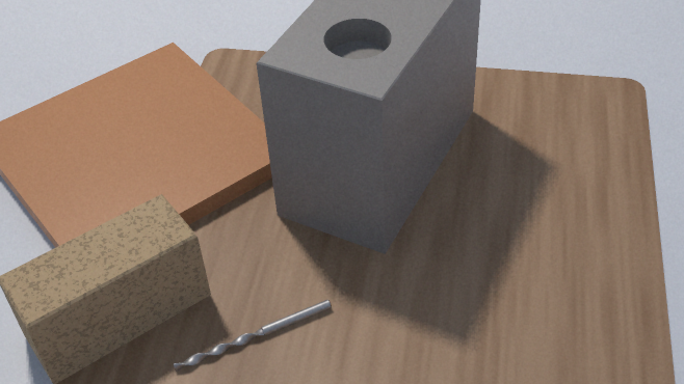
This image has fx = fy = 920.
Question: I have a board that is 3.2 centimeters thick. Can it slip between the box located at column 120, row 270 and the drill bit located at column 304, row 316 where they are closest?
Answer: No.

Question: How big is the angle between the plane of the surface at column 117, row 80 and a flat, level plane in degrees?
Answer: 0

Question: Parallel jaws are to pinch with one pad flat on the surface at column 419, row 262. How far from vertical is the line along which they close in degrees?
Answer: 0

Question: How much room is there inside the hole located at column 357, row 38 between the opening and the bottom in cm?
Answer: 1.0

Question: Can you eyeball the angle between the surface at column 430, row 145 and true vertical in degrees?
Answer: 0

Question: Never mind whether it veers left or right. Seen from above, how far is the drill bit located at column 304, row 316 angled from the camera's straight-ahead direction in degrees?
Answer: 67

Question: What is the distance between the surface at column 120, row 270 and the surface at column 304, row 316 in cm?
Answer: 6.6

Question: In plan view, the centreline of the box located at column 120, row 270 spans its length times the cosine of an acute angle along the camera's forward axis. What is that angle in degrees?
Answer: 57

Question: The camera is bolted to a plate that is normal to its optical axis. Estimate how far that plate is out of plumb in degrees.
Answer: 46

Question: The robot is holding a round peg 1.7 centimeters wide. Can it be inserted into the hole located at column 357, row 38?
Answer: Yes.

